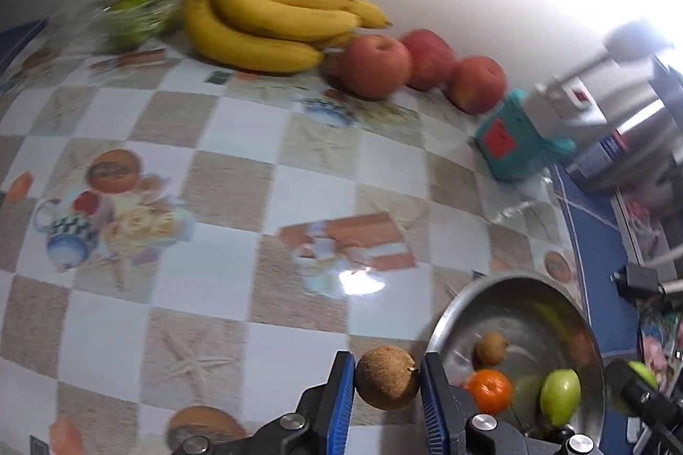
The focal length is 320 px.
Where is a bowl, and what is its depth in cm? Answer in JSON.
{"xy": [522, 305], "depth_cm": 27.7}
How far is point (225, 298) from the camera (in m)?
0.186
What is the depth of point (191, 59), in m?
0.224
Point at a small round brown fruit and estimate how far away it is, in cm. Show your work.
Location: (385, 374)
Opposite edges: (386, 345), (386, 410)
Span in pixels = 410 - 345 = 65 px
Real span ≈ 2.4 cm
Distance from the camera = focal length · real span / span in pixels = 320 · 2.4 / 65 = 11.8 cm
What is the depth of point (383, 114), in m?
0.296
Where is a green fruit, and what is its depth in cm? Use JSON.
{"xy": [560, 393], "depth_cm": 23.8}
